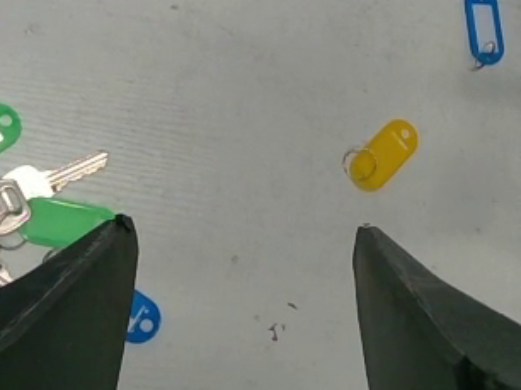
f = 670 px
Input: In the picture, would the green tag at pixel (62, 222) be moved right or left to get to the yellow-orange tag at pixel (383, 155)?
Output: Right.
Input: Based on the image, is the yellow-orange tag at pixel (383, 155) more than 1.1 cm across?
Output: Yes.
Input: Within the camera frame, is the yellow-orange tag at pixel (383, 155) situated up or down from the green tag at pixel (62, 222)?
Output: Up.
